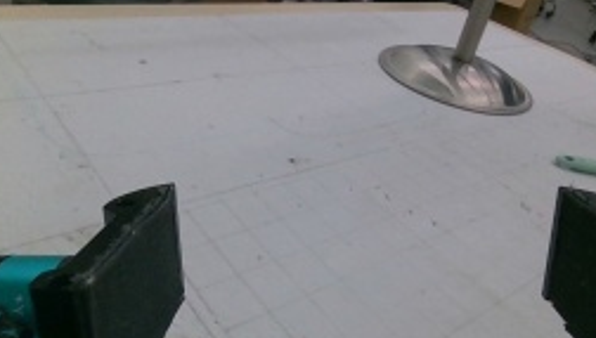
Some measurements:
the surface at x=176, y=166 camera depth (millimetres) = 278
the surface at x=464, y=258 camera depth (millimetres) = 257
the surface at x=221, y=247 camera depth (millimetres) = 232
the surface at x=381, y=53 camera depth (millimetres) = 496
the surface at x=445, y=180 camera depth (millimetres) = 319
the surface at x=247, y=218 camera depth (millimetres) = 252
